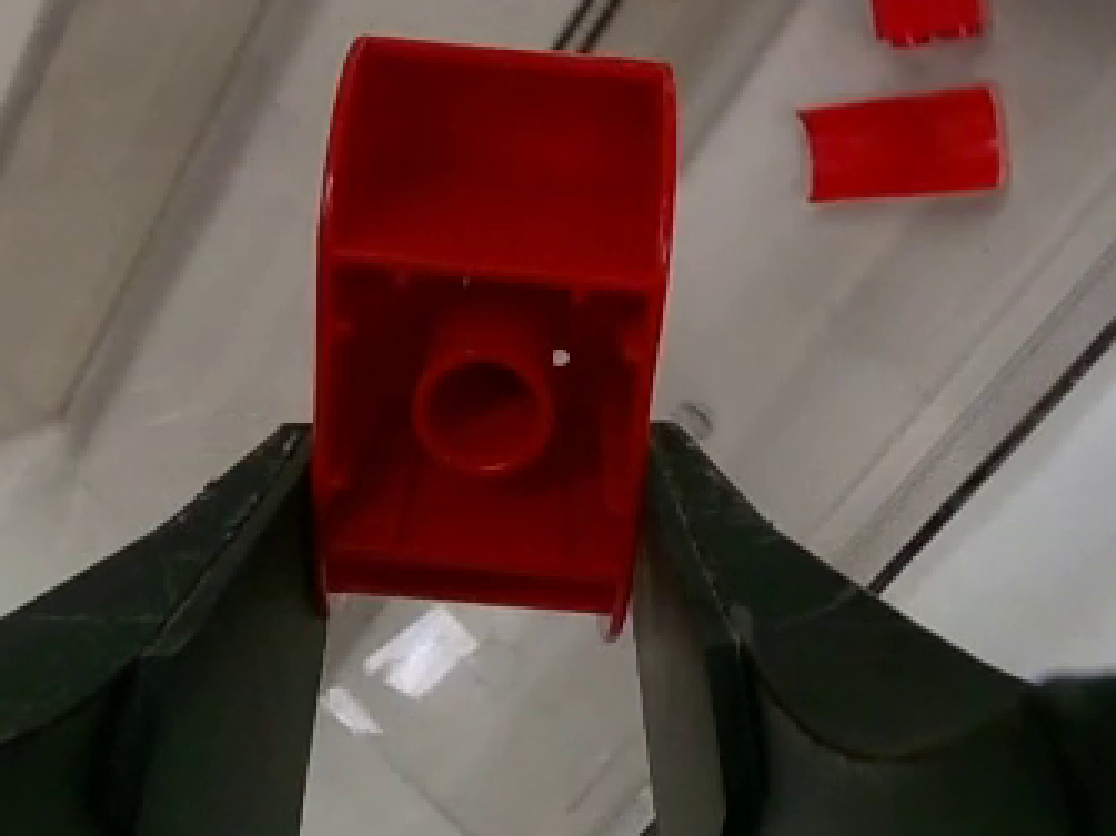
> Quick one: depth of the red lego located at (498, 181)?
A: 0.134 m
B: 0.074 m
A
> Give me the width of the red lego located at (498, 181), please.
A: 0.033 m
B: 0.058 m
A
> Estimate the actual length of the red lego located at (498, 181).
A: 0.079 m
B: 0.056 m
B
